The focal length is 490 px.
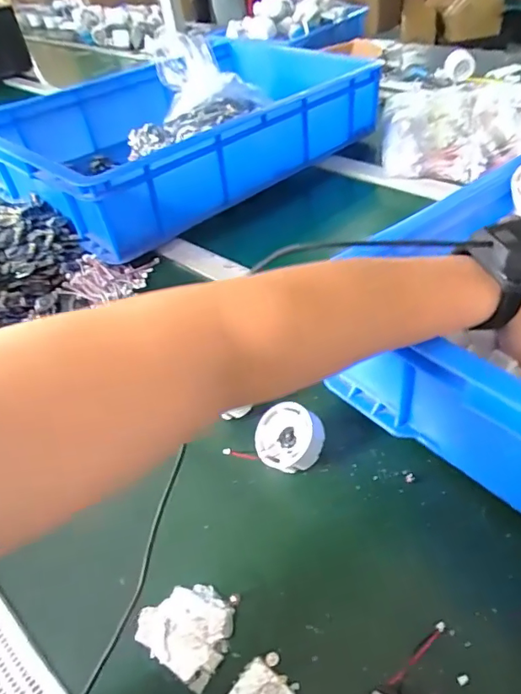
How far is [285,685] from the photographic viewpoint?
0.318 m

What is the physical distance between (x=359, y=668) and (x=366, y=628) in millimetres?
24

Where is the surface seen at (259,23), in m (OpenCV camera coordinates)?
(-0.001, -0.854, 1.305)

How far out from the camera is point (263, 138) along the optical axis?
747mm

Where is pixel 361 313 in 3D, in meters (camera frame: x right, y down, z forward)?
(0.059, -0.020, 0.284)

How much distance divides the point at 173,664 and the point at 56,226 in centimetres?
58.1

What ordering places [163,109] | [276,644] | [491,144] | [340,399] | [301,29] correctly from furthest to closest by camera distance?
1. [301,29]
2. [163,109]
3. [491,144]
4. [340,399]
5. [276,644]

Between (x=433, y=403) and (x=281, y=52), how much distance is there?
0.948 metres

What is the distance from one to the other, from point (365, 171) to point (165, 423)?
723 mm

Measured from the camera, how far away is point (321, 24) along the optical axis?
1.339 m

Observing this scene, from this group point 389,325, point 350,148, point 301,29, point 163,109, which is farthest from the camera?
point 301,29

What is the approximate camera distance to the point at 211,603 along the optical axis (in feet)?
1.176

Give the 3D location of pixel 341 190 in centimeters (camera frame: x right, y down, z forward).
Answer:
(14.0, -26.9, 84.4)

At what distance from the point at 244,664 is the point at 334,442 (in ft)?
0.596

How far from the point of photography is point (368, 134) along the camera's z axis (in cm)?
92.0

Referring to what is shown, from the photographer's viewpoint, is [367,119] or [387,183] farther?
[367,119]

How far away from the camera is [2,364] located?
21.5cm

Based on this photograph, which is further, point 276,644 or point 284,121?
point 284,121

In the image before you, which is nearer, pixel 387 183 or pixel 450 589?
pixel 450 589

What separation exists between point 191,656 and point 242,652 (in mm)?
35

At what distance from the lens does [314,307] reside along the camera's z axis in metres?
0.269

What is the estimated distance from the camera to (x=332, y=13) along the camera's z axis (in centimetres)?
136.2

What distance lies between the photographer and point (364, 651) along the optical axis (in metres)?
0.323
